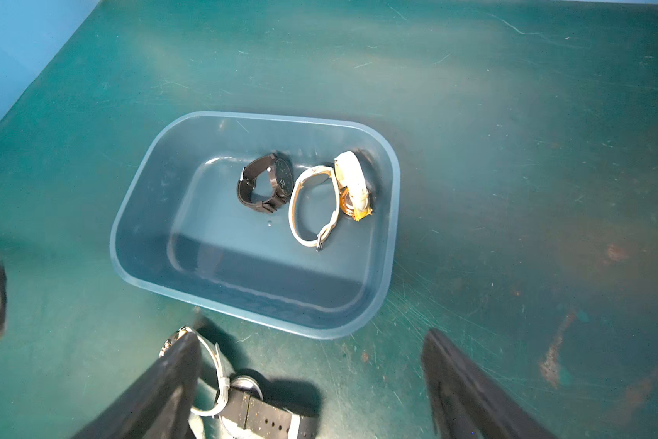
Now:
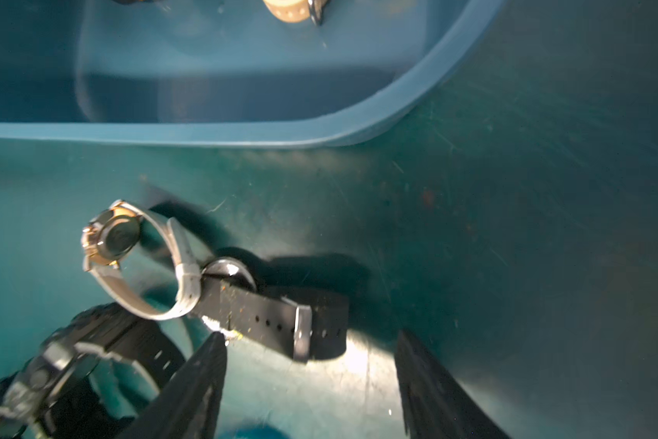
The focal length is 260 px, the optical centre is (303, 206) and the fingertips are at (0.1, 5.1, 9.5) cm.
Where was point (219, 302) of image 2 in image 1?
[240, 407]
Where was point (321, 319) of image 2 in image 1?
[304, 424]
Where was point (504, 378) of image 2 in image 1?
out of view
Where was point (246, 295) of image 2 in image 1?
[261, 404]
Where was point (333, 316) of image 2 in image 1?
[310, 423]
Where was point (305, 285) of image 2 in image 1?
[293, 401]
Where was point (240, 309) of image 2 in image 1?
[255, 414]
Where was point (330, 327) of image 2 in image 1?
[308, 430]
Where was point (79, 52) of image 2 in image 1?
[176, 219]
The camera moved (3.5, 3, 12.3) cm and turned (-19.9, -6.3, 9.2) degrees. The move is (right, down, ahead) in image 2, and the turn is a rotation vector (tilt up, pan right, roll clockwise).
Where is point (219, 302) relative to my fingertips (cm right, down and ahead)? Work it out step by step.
In image 1: (240, 407)
Lens distortion: small
Without the rotation = (240, 407) rotated by (19.9, 6.3, -9.2) degrees = (298, 292)
Shift in x = 298 - 219 = 79 px
Pixels from centre = 298 - 303 = -5 px
Depth = (focal length * move right - pixels from centre * move ahead) / shift = (260 * 3.5 - (-5) * 12.3) / 79 = (910 - (-61.5)) / 79 = 971.5 / 79 = 12.3 cm
Right of the camera: about -4.0 cm
Down from the camera: about 4.2 cm
From the fingertips = (right, down, depth) - fingertips = (-4.0, 4.2, 12.3) - (0.1, 5.1, 9.5) = (-4.1, -0.9, 2.8) cm
Between the fingers? no
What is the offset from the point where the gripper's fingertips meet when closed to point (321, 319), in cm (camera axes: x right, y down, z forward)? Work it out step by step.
In image 1: (304, 424)
Lens distortion: small
Without the rotation = (304, 424) rotated by (19.9, 6.3, -9.2) degrees = (352, 298)
Shift in x = 352 - 321 = 31 px
Pixels from centre = 352 - 303 = 49 px
Depth = (focal length * move right - pixels from centre * move ahead) / shift = (260 * 3.5 - 49 * 12.3) / 31 = (910 - 602.7) / 31 = 307.3 / 31 = 9.9 cm
Right of the camera: about 0.7 cm
Down from the camera: about 4.0 cm
From the fingertips = (right, down, depth) - fingertips = (0.7, 4.0, 9.9) - (0.1, 5.1, 9.5) = (0.6, -1.1, 0.4) cm
Between the fingers? maybe
